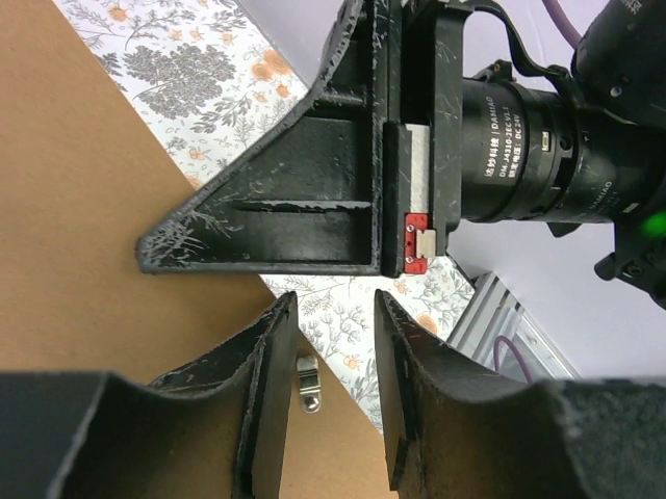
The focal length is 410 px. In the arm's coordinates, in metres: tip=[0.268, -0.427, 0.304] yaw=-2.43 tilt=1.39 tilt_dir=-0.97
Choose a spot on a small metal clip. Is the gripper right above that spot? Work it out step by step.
Small metal clip: at (306, 364)
Going straight down, the gripper lands at: (173, 403)
Error right in the image: about -0.002 m
Error up in the image: about -0.018 m (measured parallel to the ground, though from here the point appears above the landing spot)
Image right, in the arm's axes = (cos(yaw), sin(yaw)) = (cos(-2.43), sin(-2.43)) = (-0.757, -0.653)
Image up, in the arm's axes = (-sin(yaw), cos(yaw)) = (0.653, -0.757)
Move = error right * image right + error up * image up = -0.002 * (-0.757, -0.653) + (-0.018) * (0.653, -0.757) = (-0.010, 0.015) m
Goal = tip + move = (0.268, -0.427) + (-0.010, 0.015) = (0.258, -0.412) m
Distance to move = sqrt((-0.010)^2 + 0.015^2) = 0.018 m
Lined up (within 0.02 m)? 0.018 < 0.02, so yes
